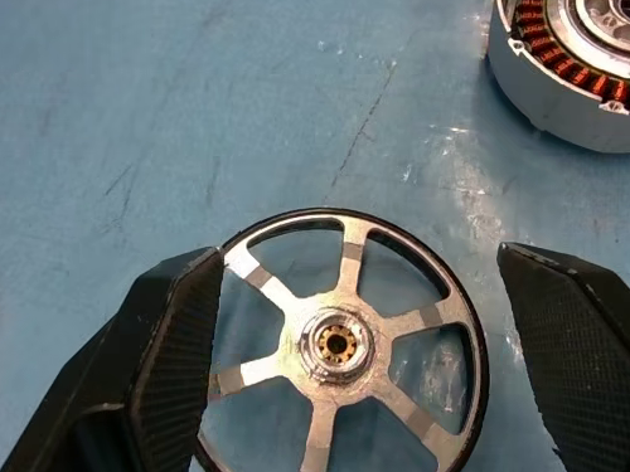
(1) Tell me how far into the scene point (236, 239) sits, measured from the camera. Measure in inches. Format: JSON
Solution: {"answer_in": 5.6}
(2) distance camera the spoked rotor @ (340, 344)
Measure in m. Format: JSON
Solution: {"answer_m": 0.125}
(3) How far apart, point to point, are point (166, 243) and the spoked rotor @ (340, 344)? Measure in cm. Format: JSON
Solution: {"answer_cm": 7.8}
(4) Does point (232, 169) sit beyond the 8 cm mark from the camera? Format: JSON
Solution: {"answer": true}
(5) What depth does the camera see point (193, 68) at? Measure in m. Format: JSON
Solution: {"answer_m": 0.203}
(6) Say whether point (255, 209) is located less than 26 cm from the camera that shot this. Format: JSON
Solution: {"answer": true}
